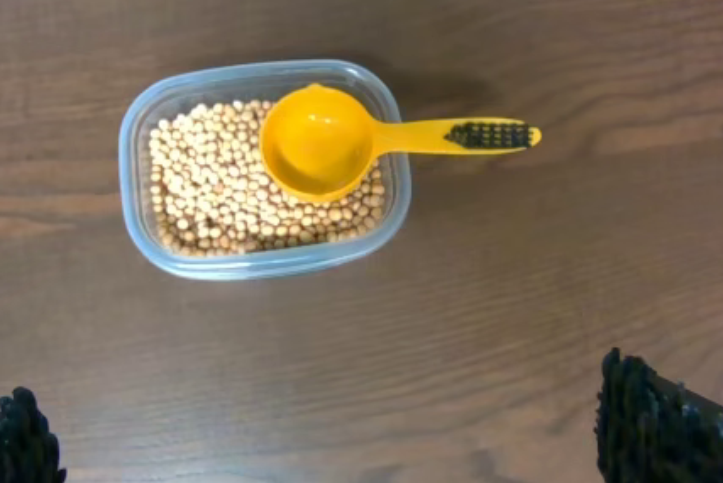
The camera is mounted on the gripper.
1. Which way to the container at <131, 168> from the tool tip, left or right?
I'd say left.
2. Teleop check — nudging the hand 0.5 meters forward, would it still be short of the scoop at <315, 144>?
no
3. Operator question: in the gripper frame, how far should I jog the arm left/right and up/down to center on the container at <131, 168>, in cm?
It's 9.9 centimeters left and 2.3 centimeters down in the gripper's frame.
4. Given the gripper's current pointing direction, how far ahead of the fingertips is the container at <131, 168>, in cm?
22.0 centimeters forward.
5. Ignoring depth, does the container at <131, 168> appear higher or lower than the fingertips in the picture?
The container at <131, 168> is higher in the picture.
